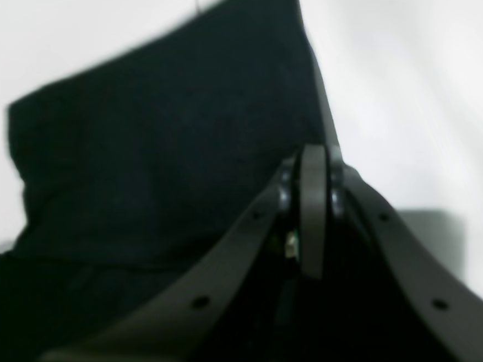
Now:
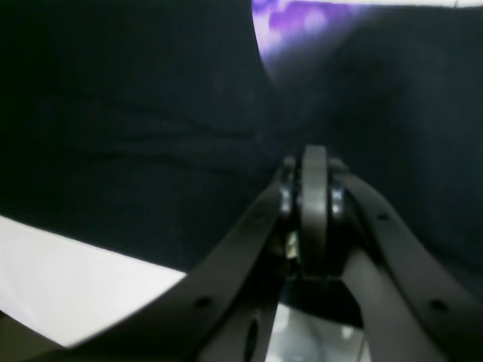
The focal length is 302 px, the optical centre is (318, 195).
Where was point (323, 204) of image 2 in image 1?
moved
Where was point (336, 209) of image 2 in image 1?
moved
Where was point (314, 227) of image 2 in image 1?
moved
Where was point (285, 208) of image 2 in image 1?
on the gripper
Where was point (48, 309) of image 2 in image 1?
out of view
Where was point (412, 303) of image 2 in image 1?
on the gripper
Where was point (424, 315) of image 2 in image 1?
on the gripper
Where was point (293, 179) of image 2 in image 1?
on the gripper
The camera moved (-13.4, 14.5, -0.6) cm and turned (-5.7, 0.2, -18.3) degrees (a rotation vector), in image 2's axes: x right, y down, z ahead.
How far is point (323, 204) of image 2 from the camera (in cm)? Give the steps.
Same point in image 1: it moved, so can't triangulate
Estimated depth ~ 9.5 cm
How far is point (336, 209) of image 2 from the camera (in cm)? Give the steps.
Same point in image 1: it moved, so can't triangulate
Estimated depth ~ 9.5 cm
